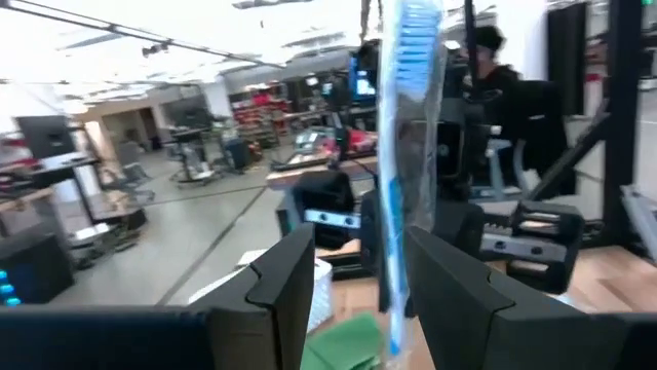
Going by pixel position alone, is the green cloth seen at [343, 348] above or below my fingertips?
Below

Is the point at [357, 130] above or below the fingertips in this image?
Above

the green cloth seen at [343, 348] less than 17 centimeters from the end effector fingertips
No

